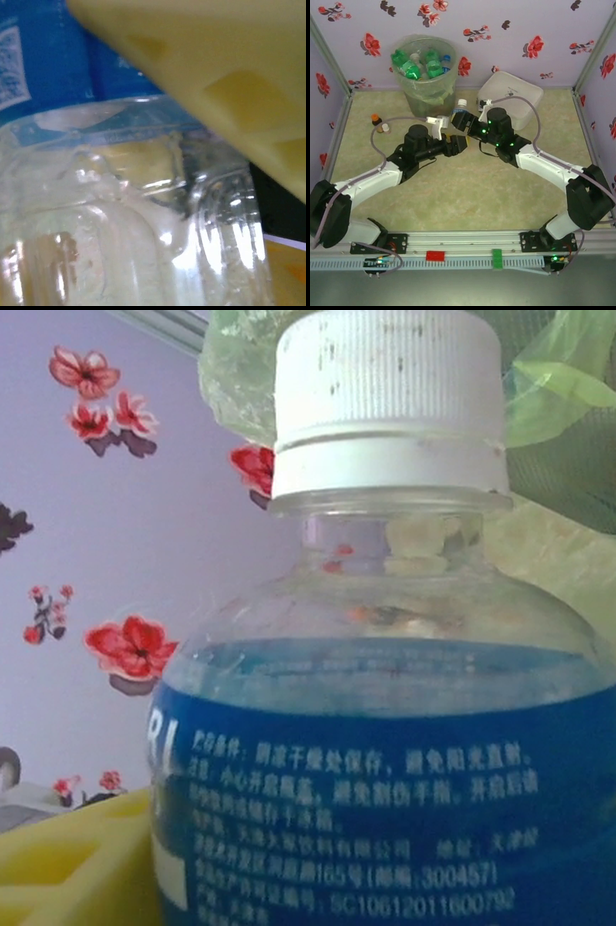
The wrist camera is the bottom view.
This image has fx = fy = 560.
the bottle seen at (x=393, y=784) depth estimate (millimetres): 57
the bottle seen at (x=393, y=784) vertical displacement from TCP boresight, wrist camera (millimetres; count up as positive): 30
